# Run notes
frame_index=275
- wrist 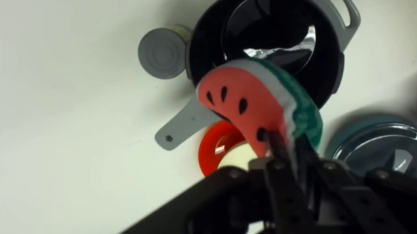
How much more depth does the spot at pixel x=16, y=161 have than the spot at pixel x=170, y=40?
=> 5.3 inches
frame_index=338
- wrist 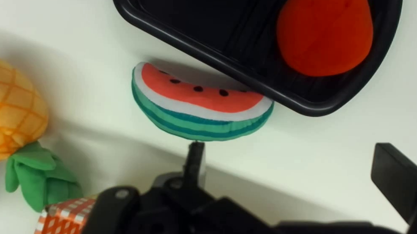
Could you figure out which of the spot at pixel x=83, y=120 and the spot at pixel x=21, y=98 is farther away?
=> the spot at pixel x=83, y=120
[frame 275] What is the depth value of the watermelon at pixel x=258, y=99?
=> 6.6 inches
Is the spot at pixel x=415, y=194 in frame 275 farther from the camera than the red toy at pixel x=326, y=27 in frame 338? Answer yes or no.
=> no
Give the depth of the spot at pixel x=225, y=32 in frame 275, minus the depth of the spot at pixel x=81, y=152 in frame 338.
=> -3.2 inches
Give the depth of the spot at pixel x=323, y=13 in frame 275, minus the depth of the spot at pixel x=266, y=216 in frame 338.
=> -4.3 inches
